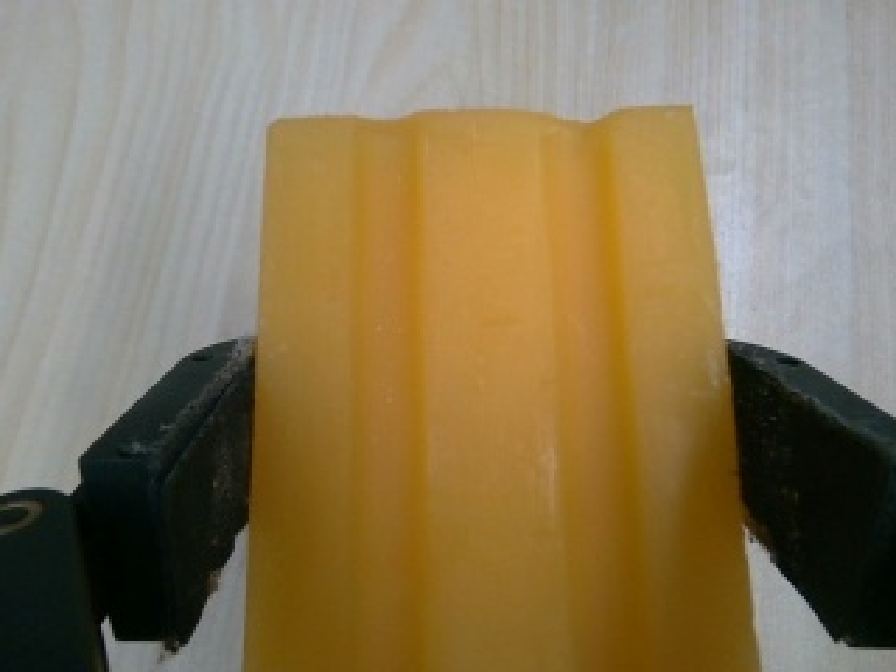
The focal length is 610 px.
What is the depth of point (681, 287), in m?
0.084
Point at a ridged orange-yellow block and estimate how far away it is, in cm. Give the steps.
Location: (494, 527)
Opposite edges: (259, 390), (729, 390)
Size in the image = 729 - 259 = 470 px
Real size ≈ 6.1 cm
Depth = focal length * real size / size in the image = 610 * 6.1 / 470 = 7.9 cm
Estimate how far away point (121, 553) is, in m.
0.066
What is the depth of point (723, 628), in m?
0.071
